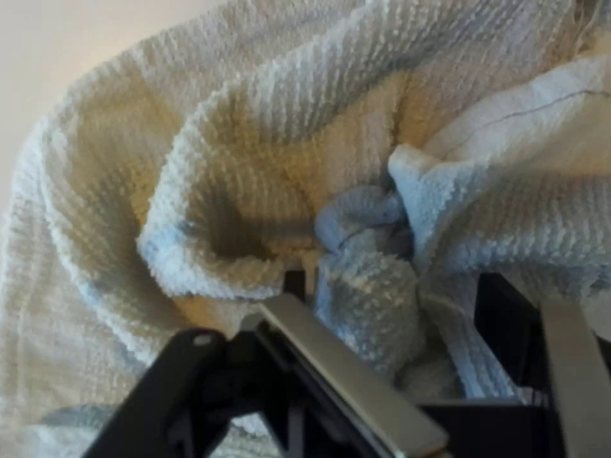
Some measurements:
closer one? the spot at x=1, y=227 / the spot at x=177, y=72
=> The spot at x=177, y=72.
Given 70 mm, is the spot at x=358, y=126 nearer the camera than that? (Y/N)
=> N.
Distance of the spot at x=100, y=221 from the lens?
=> 155 mm.
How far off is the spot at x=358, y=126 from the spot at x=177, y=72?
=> 66 mm.
